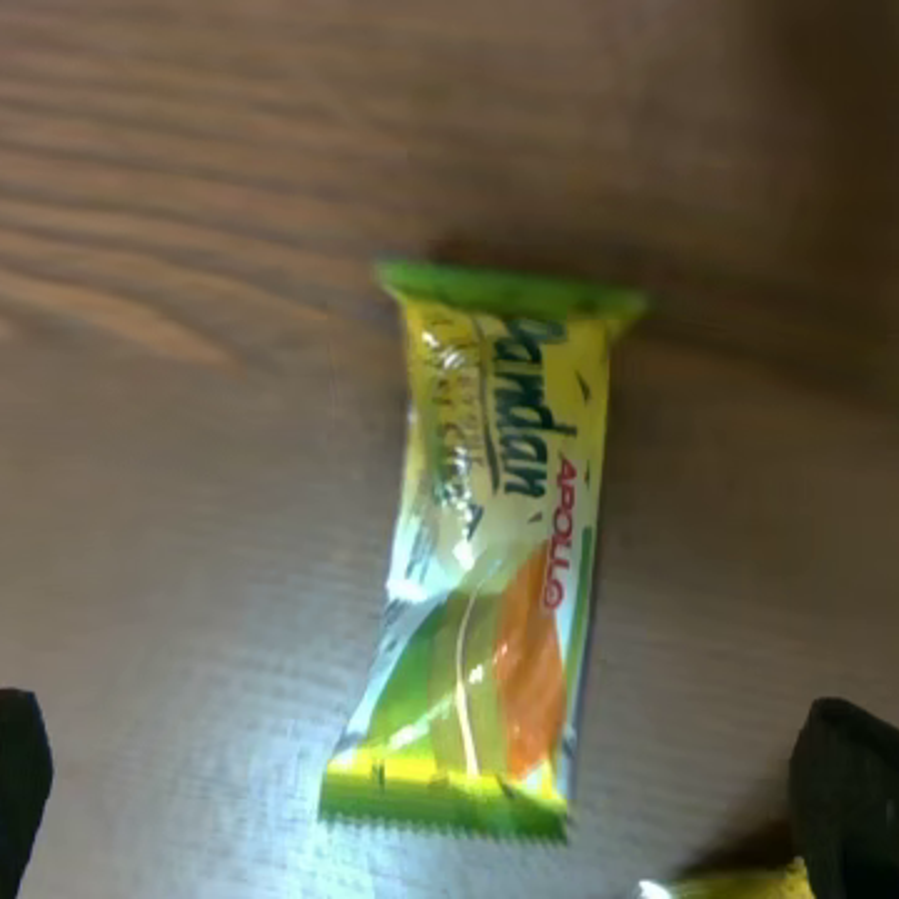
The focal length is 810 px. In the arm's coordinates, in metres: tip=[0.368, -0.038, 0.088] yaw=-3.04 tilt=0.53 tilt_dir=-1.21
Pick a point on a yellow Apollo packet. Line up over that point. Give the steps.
Yellow Apollo packet: pixel (453, 752)
Where the gripper would land: (461, 634)
Gap right in the picture: about -0.002 m
Gap up in the picture: about -0.025 m
Picture right, in the arm's axes = (cos(yaw), sin(yaw)) = (cos(-3.04), sin(-3.04)) = (-0.995, -0.101)
Picture up, in the arm's axes = (-sin(yaw), cos(yaw)) = (0.101, -0.995)
Move = gap right * picture right + gap up * picture up = -0.002 * (-0.995, -0.101) + (-0.025) * (0.101, -0.995) = (-0.001, 0.025) m
New position = tip + move = (0.368, -0.038) + (-0.001, 0.025) = (0.367, -0.013) m
Distance to move = sqrt((-0.001)^2 + 0.025^2) = 0.025 m
Lined up before the move (within 0.02 m)? 0.025 >= 0.02, so no
